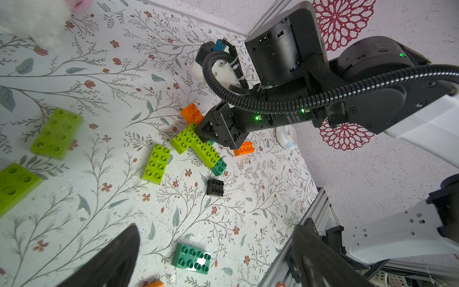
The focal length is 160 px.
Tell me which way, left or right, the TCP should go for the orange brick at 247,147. right
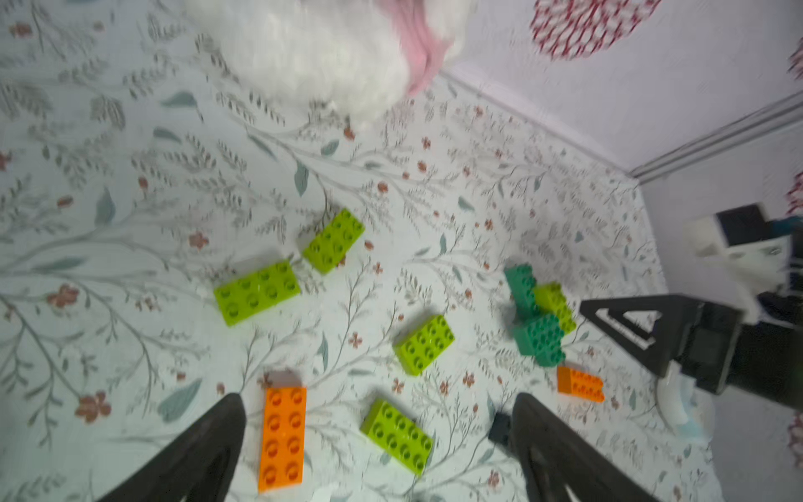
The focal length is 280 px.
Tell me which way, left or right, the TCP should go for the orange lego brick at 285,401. left
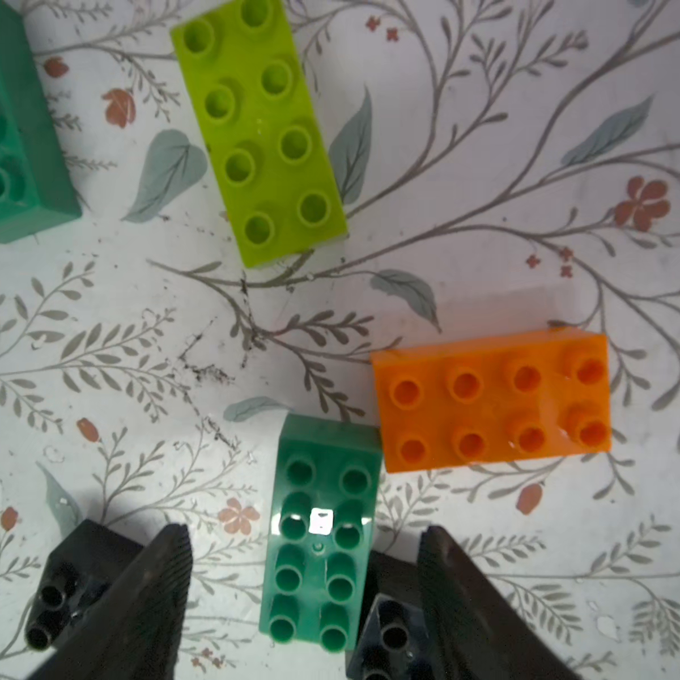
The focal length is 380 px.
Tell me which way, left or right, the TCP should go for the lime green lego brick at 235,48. left
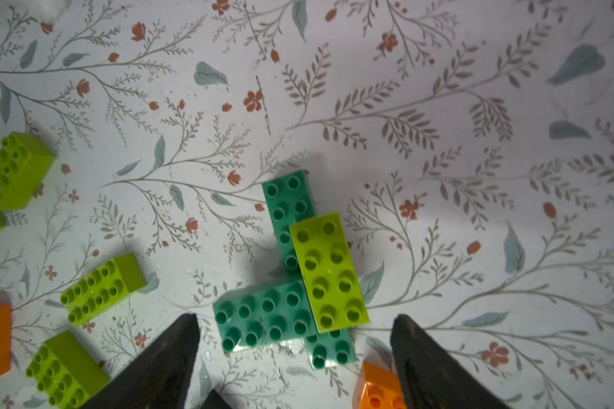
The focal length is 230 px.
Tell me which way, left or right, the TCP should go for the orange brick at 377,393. right
